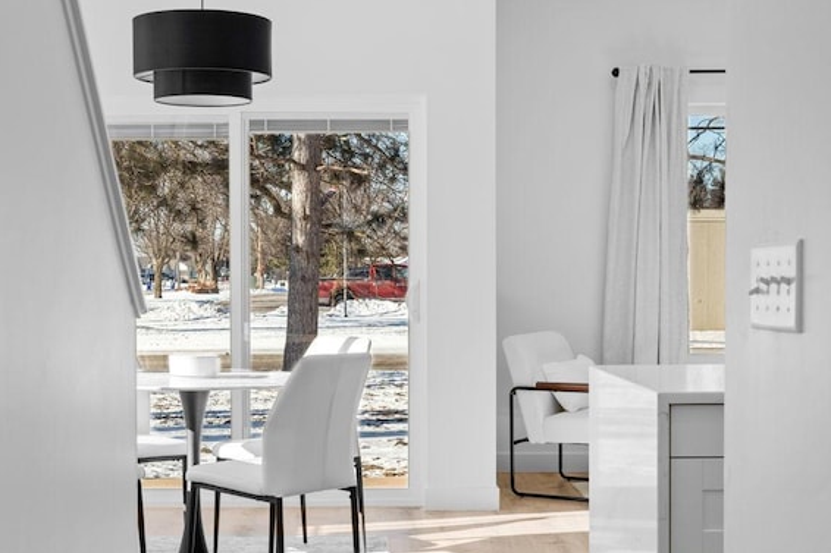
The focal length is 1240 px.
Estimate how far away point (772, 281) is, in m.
1.620
